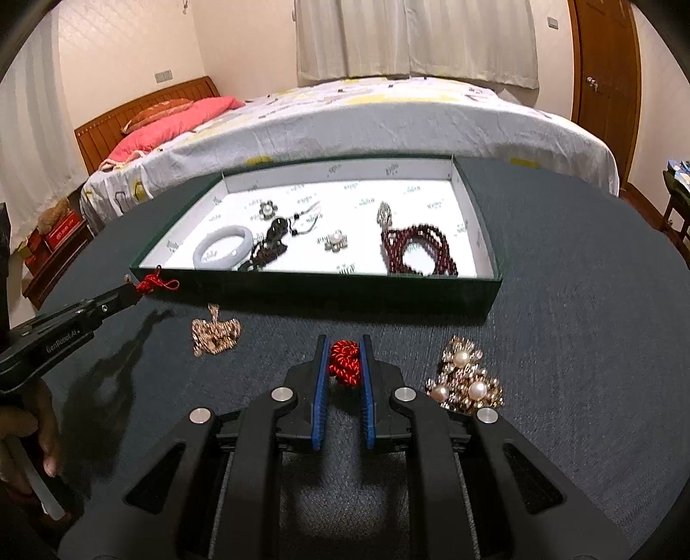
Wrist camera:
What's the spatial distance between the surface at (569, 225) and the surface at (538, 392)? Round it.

9 in

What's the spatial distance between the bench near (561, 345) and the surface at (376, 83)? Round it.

56 in

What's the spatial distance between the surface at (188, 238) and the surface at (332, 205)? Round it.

7 in

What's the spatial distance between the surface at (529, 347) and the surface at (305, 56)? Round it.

82 in

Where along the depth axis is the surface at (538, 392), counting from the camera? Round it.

5 in

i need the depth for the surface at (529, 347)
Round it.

5 in

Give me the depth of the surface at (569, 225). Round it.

9 in

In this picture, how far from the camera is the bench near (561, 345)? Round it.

5 in

